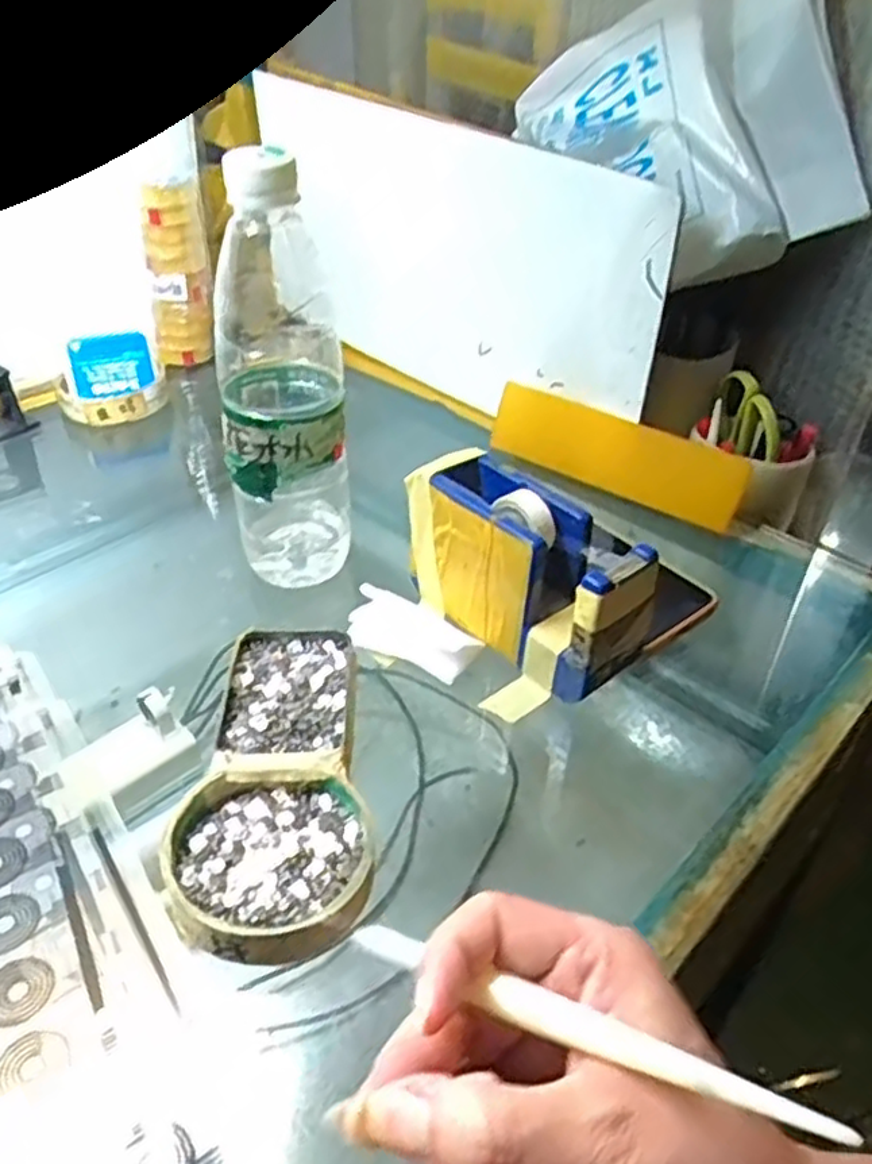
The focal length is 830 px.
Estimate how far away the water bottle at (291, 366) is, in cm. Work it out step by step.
Edge pixels: (258, 145), (299, 589)
Physical size ≈ 23.7 cm
Size in pixels = √((299 − 258)² + (589 − 145)²) = 446 px
Depth = focal length × physical size / size in pixels = 830 × 23.7 / 446 = 44.1 cm
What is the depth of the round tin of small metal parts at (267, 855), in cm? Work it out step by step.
Edge pixels: (160, 868), (375, 868)
Physical size ≈ 8.6 cm
Size in pixels = 375 − 160 = 215 px
Depth = focal length × physical size / size in pixels = 830 × 8.6 / 215 = 33.2 cm
